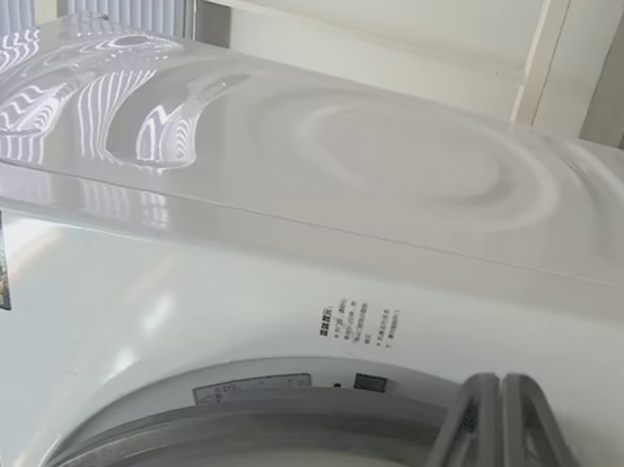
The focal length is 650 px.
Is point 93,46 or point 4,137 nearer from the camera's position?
point 4,137

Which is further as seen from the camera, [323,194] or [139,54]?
[139,54]

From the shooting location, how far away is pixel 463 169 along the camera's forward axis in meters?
0.532

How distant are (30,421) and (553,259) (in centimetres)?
37.5

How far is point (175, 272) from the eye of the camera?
394 millimetres

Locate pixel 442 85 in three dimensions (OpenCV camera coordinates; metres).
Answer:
(0.226, -0.260, 1.123)

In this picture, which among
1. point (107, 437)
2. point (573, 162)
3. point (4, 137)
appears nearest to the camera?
point (107, 437)

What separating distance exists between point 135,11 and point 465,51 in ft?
1.824

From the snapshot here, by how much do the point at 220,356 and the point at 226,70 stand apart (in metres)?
0.340

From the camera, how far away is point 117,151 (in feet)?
1.590

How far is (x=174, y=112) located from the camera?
554 millimetres

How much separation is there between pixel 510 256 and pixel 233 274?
0.176m

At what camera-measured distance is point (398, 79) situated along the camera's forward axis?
113.9 cm

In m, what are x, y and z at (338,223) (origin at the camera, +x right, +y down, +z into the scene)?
(0.017, -0.006, 0.420)

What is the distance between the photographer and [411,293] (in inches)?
14.54

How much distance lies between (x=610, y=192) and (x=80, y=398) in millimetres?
450

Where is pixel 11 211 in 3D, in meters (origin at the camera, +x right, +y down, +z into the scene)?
(-0.166, -0.011, 0.417)

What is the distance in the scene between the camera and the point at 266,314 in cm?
39.2

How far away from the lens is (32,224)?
0.414 meters

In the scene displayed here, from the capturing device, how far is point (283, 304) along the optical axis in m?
0.387

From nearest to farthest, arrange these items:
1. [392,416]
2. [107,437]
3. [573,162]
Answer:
[392,416], [107,437], [573,162]

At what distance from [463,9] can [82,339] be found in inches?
33.95

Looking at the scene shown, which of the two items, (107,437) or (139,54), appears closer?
(107,437)
